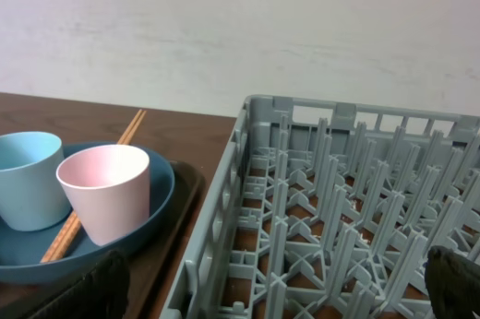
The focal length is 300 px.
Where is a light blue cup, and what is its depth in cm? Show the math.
Location: (19, 156)
Opposite edges: (15, 133), (28, 230)
Apparent span = √((28 − 15)² + (230 − 133)²) = 98 px
True span ≈ 10.0 cm
Depth = focal length × true span ÷ apparent span = 300 × 10.0 ÷ 98 = 30.6 cm
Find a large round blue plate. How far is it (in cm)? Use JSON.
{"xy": [11, 249], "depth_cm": 28.6}
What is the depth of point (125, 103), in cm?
61.2
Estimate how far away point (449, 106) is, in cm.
55.6
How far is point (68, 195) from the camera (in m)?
0.25
